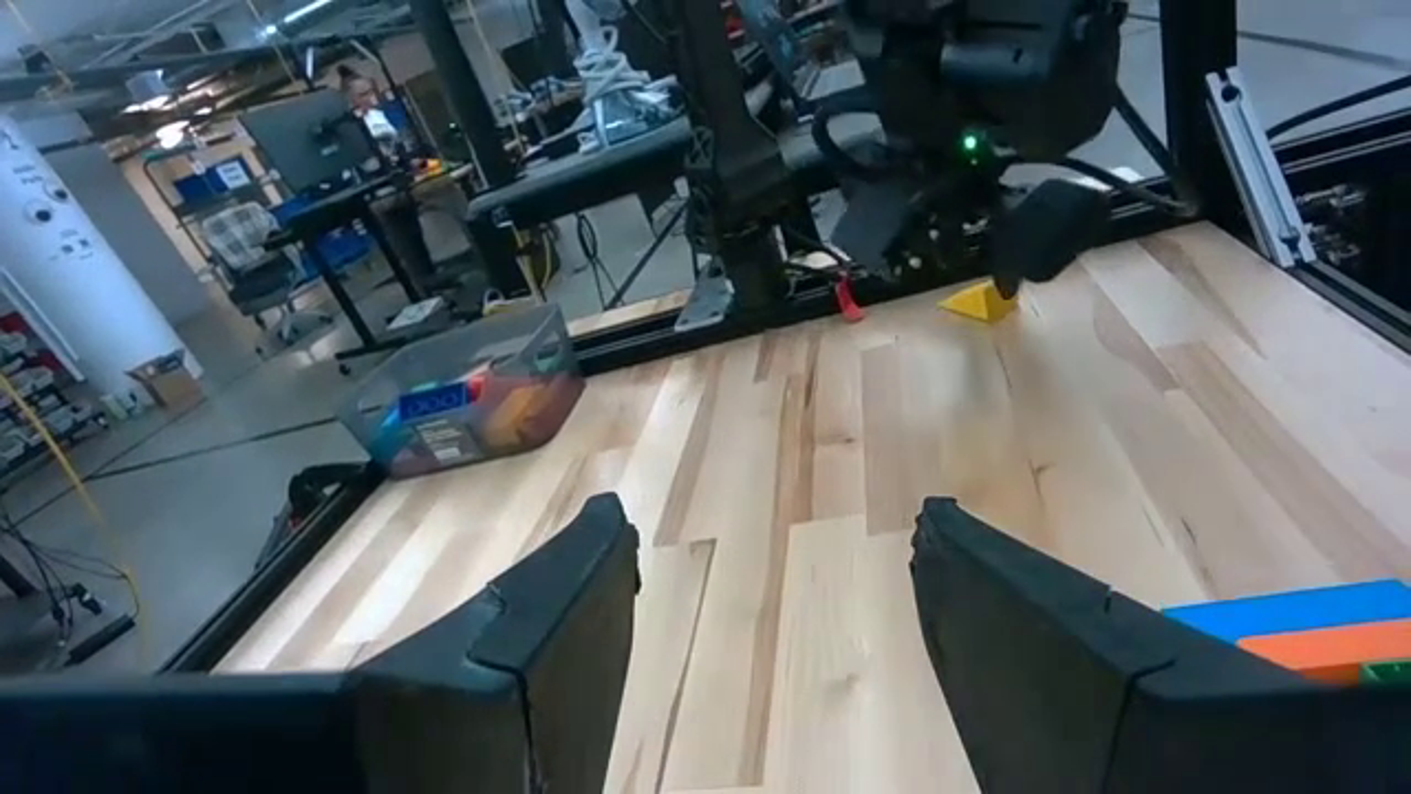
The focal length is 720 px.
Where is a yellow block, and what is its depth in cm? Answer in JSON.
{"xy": [977, 301], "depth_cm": 54.4}
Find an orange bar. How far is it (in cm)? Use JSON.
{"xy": [1326, 651], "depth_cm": 22.4}
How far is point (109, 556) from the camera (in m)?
3.03
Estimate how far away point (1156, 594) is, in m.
0.29
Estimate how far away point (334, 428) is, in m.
3.59
